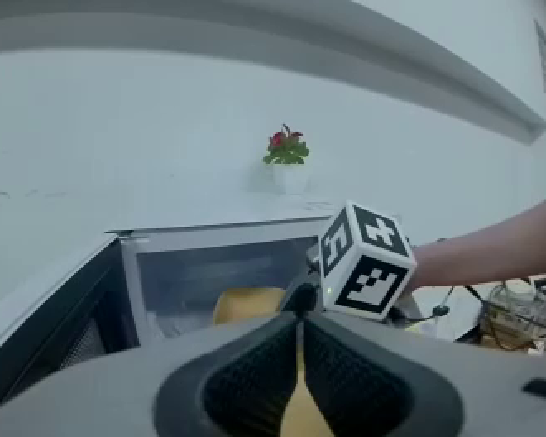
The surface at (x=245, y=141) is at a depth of 24.3 in.
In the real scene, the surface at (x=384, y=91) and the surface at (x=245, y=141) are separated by 20.3 in, point to point.
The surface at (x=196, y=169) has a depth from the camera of 23.4 in.
